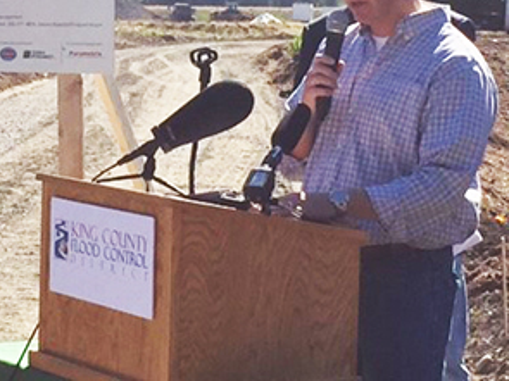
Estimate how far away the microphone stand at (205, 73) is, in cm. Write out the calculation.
Endpoints: (196, 48), (194, 192)
True size ≈ 35.0 cm
Apparent size = √((196 − 194)² + (192 − 48)²) = 144 px
Focal length ≈ 1370 px
Depth = focal length × true size / apparent size = 1370 × 35.0 / 144 = 333.0 cm
